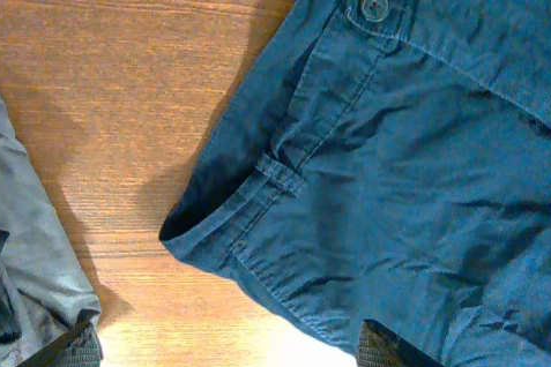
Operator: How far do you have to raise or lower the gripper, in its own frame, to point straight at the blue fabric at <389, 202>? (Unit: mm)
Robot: down 38 millimetres
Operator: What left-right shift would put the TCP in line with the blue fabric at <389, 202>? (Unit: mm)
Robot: right 110 millimetres
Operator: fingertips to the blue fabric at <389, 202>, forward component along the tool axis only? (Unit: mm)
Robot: 165 millimetres
